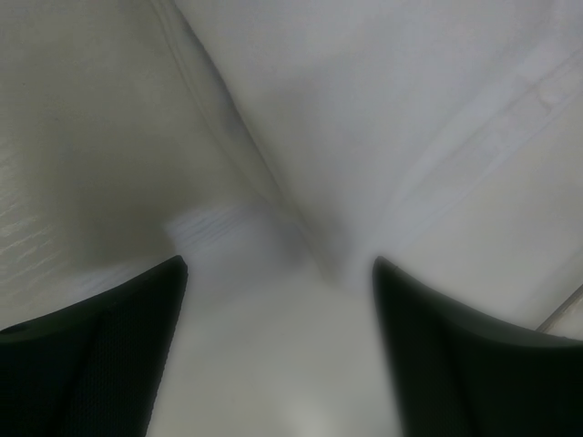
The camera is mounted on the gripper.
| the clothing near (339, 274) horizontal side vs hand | right |
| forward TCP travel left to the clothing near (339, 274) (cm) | 2.9 |
